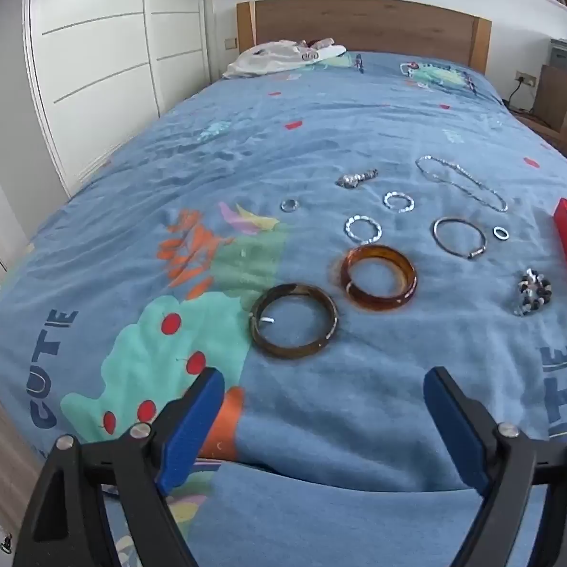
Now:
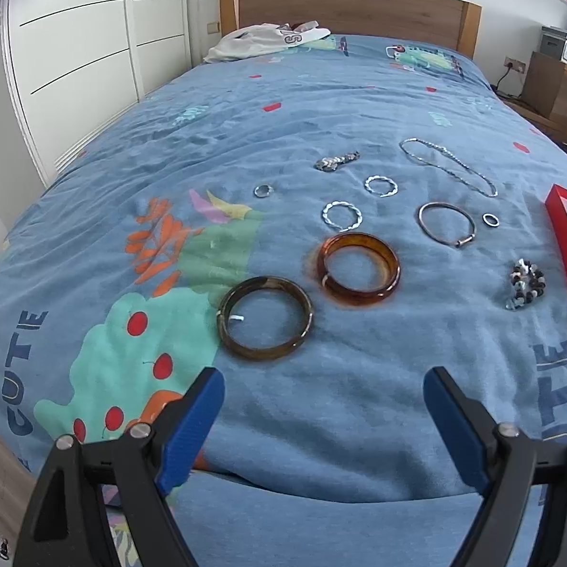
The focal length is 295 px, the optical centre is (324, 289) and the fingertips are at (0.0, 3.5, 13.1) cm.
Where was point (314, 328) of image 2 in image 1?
[339, 330]
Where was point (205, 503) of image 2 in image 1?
[234, 489]
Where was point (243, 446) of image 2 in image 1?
[272, 435]
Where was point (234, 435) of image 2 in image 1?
[264, 425]
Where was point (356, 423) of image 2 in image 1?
[376, 415]
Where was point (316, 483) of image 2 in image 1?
[338, 471]
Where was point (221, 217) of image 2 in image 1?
[250, 228]
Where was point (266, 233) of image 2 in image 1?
[293, 244]
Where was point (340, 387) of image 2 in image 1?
[362, 382]
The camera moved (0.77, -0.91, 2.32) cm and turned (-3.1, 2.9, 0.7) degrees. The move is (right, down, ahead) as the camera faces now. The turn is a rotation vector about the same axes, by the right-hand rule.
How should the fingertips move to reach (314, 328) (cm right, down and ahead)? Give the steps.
Same point in image 1: (339, 330)
Lens distortion: small
Corrected for the turn = (339, 330) rotated by (3.1, -2.9, -0.7) degrees = (324, 314)
Parallax in y = 314 - 328 = -14 px
Pixels from centre = 314 - 289 = 25 px
Depth = (focal length * move down - pixels from centre * move ahead) / parallax = (295 * (-0.91) - 25 * 2.32) / (-14) = (-268.45 - 58) / (-14) = -326.45 / (-14) = 23.3 cm
Right of the camera = (x - centre x) * depth / focal length = (314 - 324) * 23.3 / 295 = -0.8 cm
Down from the camera = (y - centre y) * depth / focal length = (328 - 289) * 23.3 / 295 = 3.1 cm
Offset = (right, down, depth) - fingertips = (-0.8, 3.1, 23.3) - (0.0, 3.5, 13.1) = (-0.8, -0.4, 10.2) cm
Would closing now pinch that exact spot? no
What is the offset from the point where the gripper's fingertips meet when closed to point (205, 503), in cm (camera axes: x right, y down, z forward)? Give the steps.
Same point in image 1: (234, 489)
Lens distortion: too large to triangulate
Depth by eye: about 14.2 cm
Right of the camera: about -7.8 cm
Down from the camera: about 13.8 cm
Offset = (right, down, depth) - fingertips = (-7.8, 13.8, 14.2) - (0.0, 3.5, 13.1) = (-7.8, 10.3, 1.1) cm
Would closing now pinch that exact spot? no
